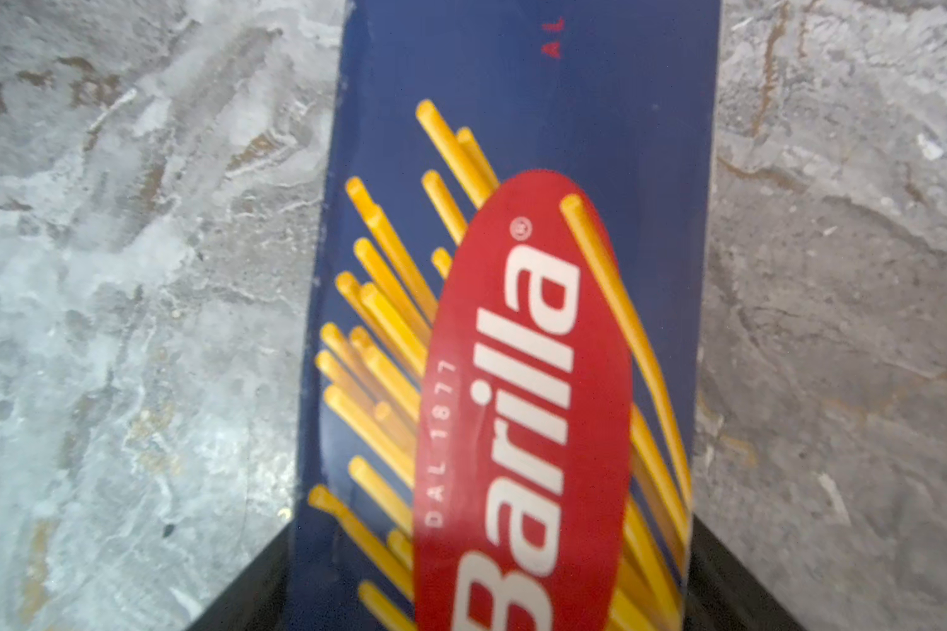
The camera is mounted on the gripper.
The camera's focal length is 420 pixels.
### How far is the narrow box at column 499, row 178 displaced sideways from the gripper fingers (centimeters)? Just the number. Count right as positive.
0.3

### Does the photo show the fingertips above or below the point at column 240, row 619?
above

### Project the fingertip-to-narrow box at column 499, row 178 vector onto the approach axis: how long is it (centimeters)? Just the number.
0.9

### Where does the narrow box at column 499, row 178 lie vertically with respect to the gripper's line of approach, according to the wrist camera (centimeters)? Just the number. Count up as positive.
7.1

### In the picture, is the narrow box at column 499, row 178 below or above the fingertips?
above

